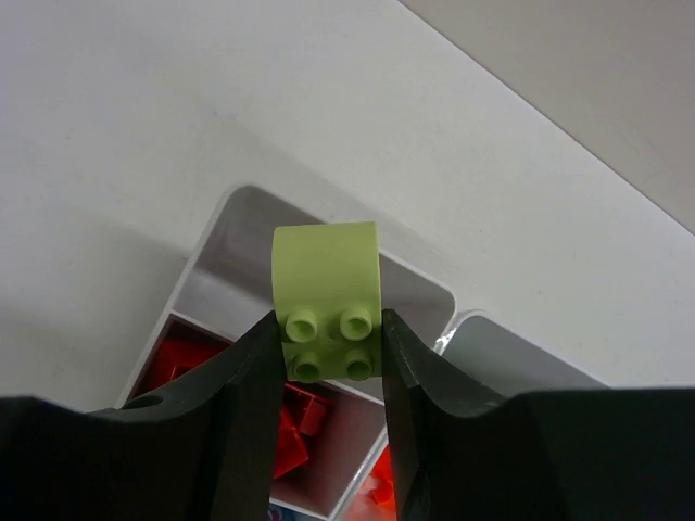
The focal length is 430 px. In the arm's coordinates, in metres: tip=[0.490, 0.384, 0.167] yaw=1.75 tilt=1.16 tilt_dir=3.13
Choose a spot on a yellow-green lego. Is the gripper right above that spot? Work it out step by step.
Yellow-green lego: at (327, 282)
Spot straight below the gripper: (334, 319)
Offset right in the picture ≈ -0.011 m
Offset up in the picture ≈ 0.009 m
Picture right, in the arm's axes = (cos(yaw), sin(yaw)) = (cos(1.75), sin(1.75)) = (-0.178, 0.984)
Picture up, in the arm's axes = (-sin(yaw), cos(yaw)) = (-0.984, -0.178)
Move = offset right × picture right + offset up × picture up = -0.011 × (-0.178, 0.984) + 0.009 × (-0.984, -0.178) = (-0.007, -0.012) m
Goal = tip + move = (0.490, 0.384) + (-0.007, -0.012) = (0.483, 0.372) m
Length of the move = √((-0.007)² + (-0.012)²) = 0.014 m
Lined up (within 0.02 m)? 0.014 < 0.02, so yes
